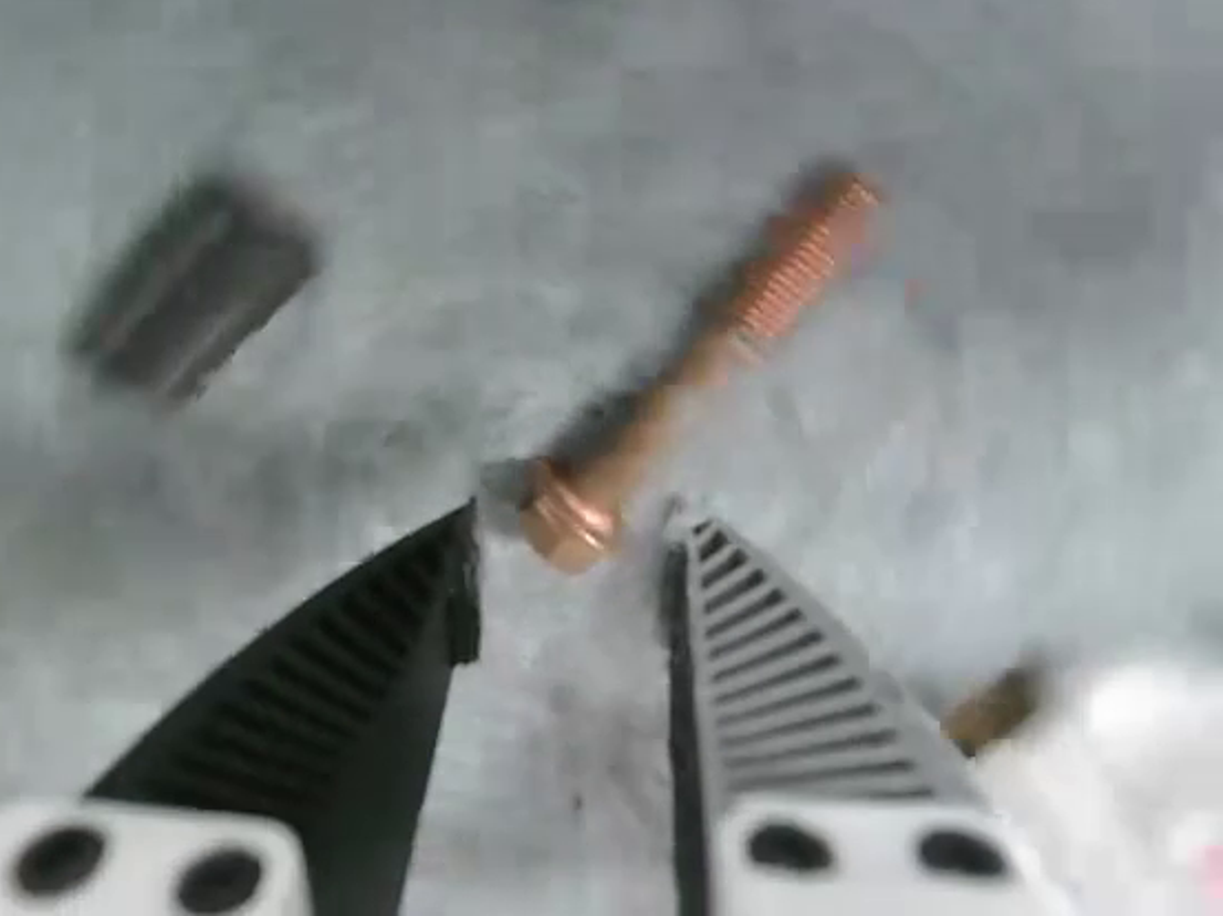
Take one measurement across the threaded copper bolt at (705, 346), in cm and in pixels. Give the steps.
True size ≈ 7.6 cm
Edges: (538, 551), (848, 173)
Size in pixels = √((848 − 538)² + (551 − 173)²) = 489 px
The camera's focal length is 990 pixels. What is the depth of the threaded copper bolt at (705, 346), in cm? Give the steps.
Distance from the camera = focal length × true size ÷ size in pixels = 990 × 7.6 ÷ 489 = 15.4 cm
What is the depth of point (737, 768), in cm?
8.3
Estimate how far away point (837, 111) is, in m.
0.142
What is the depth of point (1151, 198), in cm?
15.1
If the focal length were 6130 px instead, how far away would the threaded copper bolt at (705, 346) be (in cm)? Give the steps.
Distance from the camera = focal length × true size ÷ size in pixels = 6130 × 7.6 ÷ 489 = 95.3 cm
